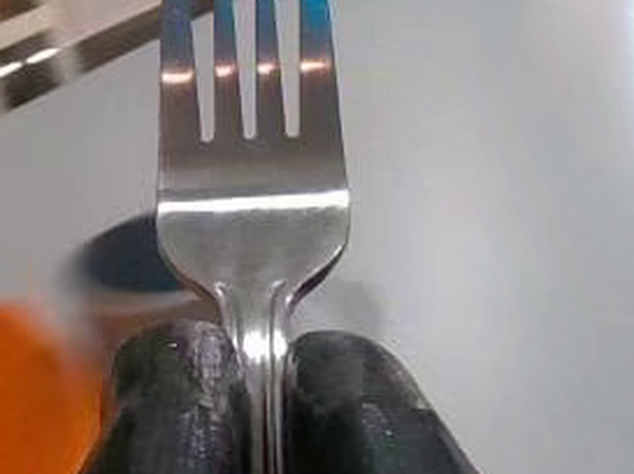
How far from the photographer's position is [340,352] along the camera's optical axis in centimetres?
9.0

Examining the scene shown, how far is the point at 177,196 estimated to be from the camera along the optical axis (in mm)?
130

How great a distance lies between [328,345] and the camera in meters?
0.093

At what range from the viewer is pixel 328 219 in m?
0.125

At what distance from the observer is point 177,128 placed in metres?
0.139

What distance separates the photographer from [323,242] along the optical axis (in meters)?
0.121

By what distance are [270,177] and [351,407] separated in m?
0.059

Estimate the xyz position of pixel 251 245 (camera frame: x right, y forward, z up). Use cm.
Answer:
(-0.8, 12.1, -0.1)

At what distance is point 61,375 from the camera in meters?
0.322

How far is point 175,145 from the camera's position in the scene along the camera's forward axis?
0.137 metres

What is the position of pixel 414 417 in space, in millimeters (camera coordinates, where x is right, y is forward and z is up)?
(8, 77, -14)

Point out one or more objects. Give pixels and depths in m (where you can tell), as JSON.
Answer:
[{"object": "silver fork", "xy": [254, 207], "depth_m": 0.126}, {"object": "cup", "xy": [124, 256]}]
